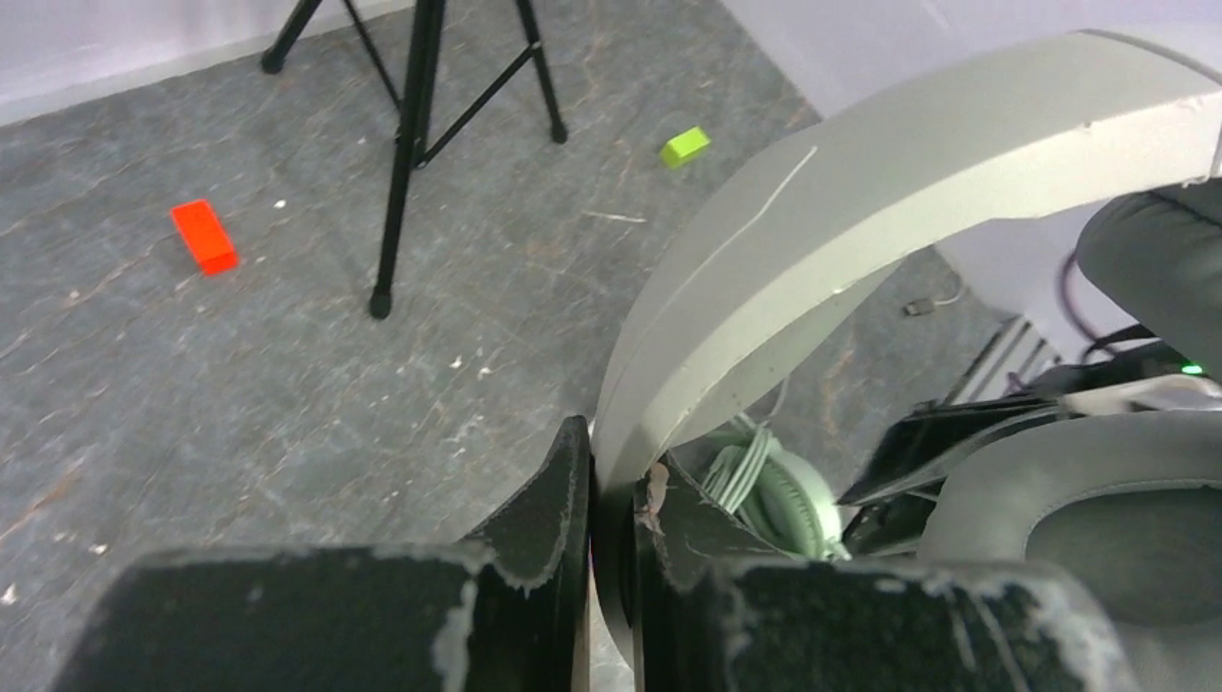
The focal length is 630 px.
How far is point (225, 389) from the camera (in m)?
0.464
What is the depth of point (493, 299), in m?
0.568
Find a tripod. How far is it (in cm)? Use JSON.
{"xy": [414, 133], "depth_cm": 42.5}
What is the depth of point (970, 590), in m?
0.033
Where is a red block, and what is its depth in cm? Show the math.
Position in the image: (196, 222)
Endpoints: (187, 204), (223, 269)
Size in pixels = √((223 - 187)² + (269 - 204)²) = 74 px
Real size ≈ 5.6 cm
Depth = focal length · real size / size in pixels = 630 · 5.6 / 74 = 47.7 cm
